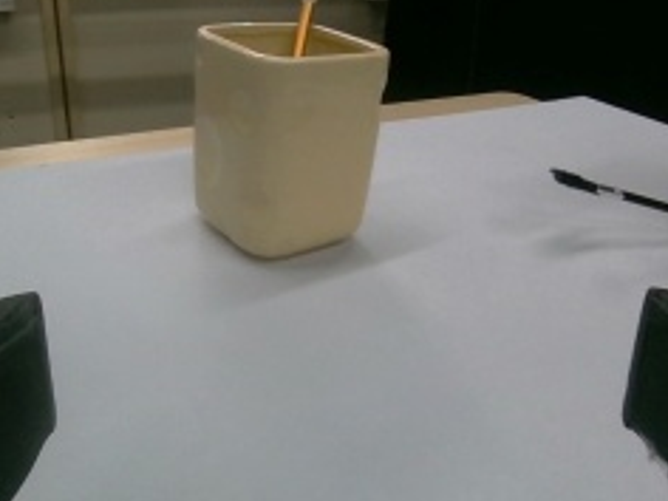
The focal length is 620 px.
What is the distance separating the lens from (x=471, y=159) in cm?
51.8

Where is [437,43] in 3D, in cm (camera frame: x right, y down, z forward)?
(24.4, -49.6, 152.4)

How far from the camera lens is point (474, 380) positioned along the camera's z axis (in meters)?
0.27

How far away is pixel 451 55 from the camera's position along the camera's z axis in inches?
61.07

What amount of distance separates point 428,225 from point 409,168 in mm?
95

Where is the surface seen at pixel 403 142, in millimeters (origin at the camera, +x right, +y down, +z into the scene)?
(58, -91, 537)

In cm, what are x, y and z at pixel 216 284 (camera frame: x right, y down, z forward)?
(-6.1, 1.8, 31.2)

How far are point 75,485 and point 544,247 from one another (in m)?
0.30

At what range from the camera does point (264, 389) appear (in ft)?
0.82

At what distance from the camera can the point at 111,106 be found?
4.963 ft

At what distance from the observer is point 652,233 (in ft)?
1.42

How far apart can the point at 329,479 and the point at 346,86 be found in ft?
0.61

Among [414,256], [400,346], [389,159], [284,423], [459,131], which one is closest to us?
[284,423]

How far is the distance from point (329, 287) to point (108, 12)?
1336mm

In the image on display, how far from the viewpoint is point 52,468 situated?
200mm

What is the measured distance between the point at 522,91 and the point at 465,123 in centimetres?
93.0

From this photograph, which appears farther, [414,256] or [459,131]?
[459,131]

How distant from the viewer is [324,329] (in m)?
0.29

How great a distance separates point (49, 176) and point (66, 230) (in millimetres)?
79

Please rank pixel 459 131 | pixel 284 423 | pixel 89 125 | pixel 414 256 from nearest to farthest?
pixel 284 423
pixel 414 256
pixel 459 131
pixel 89 125

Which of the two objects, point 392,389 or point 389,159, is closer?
point 392,389

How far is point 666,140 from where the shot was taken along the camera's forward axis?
0.62m

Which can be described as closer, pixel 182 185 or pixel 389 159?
pixel 182 185
